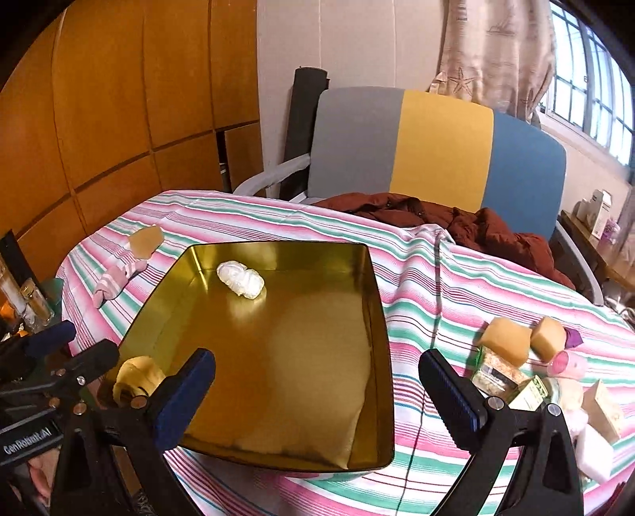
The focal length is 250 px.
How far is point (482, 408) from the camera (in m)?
0.060
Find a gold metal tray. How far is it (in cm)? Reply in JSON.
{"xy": [277, 357], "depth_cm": 24.6}
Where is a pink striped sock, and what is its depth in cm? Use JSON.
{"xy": [115, 280], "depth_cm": 32.7}
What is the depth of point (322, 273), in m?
0.347
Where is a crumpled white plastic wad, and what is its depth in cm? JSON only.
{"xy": [241, 278], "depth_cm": 30.0}
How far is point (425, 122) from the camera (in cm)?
71.6
